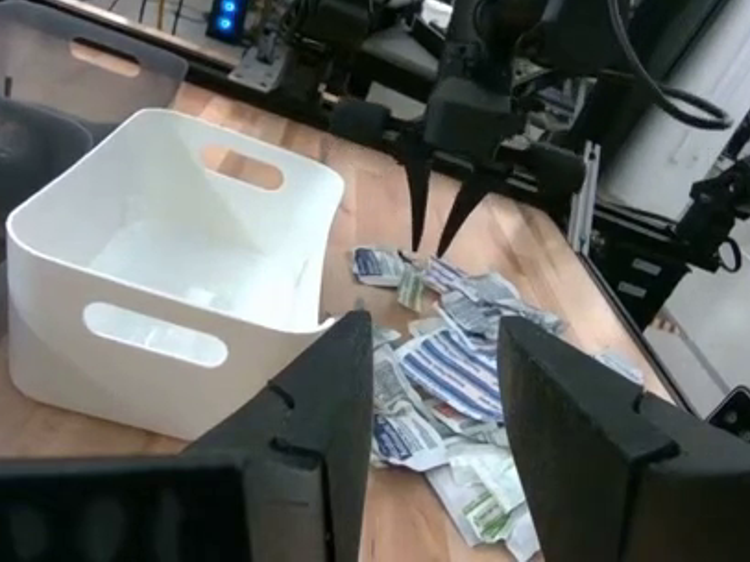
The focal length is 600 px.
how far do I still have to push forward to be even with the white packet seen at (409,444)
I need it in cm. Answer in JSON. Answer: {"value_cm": 17.1}
